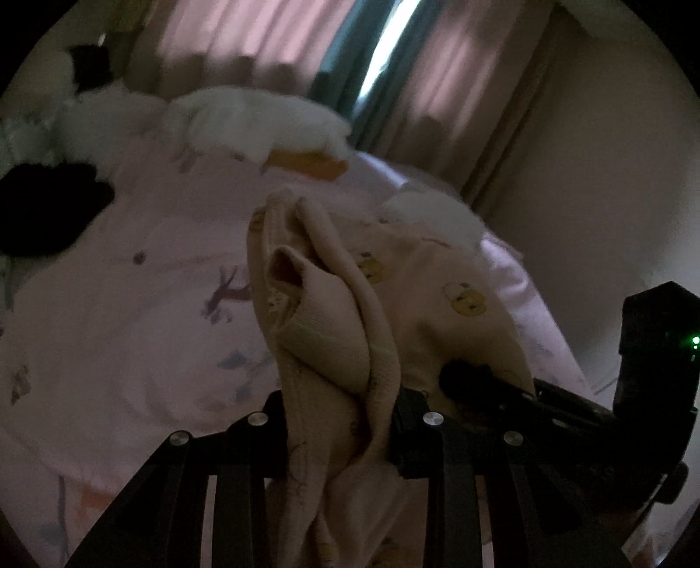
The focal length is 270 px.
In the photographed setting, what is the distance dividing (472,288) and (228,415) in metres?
0.260

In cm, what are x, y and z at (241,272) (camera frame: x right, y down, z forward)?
(-17.5, -4.2, 40.7)

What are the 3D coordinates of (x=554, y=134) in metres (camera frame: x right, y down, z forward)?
(1.221, -0.987, 1.041)

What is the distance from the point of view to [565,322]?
1072mm

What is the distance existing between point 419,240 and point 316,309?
106 mm

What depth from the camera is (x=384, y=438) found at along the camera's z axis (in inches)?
3.24

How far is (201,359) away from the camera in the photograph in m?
0.280

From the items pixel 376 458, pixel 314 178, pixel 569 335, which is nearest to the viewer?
pixel 376 458

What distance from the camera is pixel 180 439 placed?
6.1 centimetres

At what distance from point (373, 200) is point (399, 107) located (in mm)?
833

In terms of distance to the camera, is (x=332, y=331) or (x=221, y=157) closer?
(x=332, y=331)

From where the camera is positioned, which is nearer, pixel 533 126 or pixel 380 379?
pixel 380 379

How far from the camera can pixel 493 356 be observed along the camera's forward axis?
12.5 cm

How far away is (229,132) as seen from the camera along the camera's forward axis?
0.486 metres

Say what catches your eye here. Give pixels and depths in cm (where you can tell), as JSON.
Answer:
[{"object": "black cloth", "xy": [48, 209]}, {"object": "small pale pink garment", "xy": [332, 315], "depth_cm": 9.7}, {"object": "pink printed sheet", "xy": [145, 306], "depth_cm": 28.7}]

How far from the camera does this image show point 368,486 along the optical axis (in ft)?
0.268

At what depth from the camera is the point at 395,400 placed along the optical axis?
9.0 cm

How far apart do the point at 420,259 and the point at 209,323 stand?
0.934 feet
